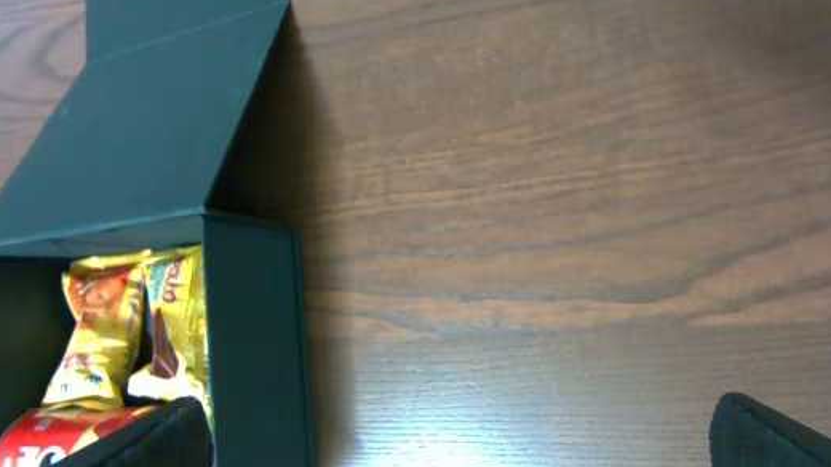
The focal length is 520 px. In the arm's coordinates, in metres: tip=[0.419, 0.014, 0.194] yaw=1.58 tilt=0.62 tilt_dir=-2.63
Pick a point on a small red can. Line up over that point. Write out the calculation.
Small red can: at (50, 432)
Going straight down, the gripper lands at: (571, 346)
Gap right in the picture ≈ -0.311 m
Gap up in the picture ≈ -0.060 m
Picture right, in the arm's axes = (cos(yaw), sin(yaw)) = (cos(1.58), sin(1.58)) = (-0.009, 1.000)
Picture up, in the arm's axes = (-sin(yaw), cos(yaw)) = (-1.000, -0.009)
Move = gap right × picture right + gap up × picture up = -0.311 × (-0.009, 1.000) + (-0.060) × (-1.000, -0.009) = (0.063, -0.310) m
New position = tip + move = (0.419, 0.014) + (0.063, -0.310) = (0.482, -0.296) m
Distance to move = √(0.063² + (-0.310)²) = 0.316 m
Lined up already (within 0.02 m)? 0.316 ≥ 0.02, so no
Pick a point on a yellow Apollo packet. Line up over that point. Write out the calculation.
Yellow Apollo packet: at (103, 280)
Going straight down, the gripper lands at: (571, 346)
Gap right in the picture ≈ -0.321 m
Gap up in the picture ≈ 0.036 m
Picture right, in the arm's axes = (cos(yaw), sin(yaw)) = (cos(1.58), sin(1.58)) = (-0.009, 1.000)
Picture up, in the arm's axes = (-sin(yaw), cos(yaw)) = (-1.000, -0.009)
Move = gap right × picture right + gap up × picture up = -0.321 × (-0.009, 1.000) + 0.036 × (-1.000, -0.009) = (-0.033, -0.321) m
New position = tip + move = (0.419, 0.014) + (-0.033, -0.321) = (0.386, -0.307) m
Distance to move = √((-0.033)² + (-0.321)²) = 0.323 m
Lined up already (within 0.02 m)? 0.323 ≥ 0.02, so no
